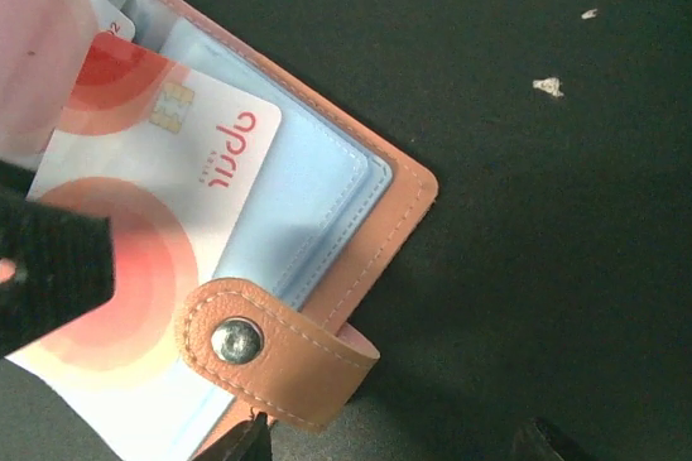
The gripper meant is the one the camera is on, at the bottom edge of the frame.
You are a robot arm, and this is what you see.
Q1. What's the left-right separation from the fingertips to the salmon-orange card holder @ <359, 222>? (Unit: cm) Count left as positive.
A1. 0.8

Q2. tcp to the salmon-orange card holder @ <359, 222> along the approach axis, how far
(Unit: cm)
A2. 3.6

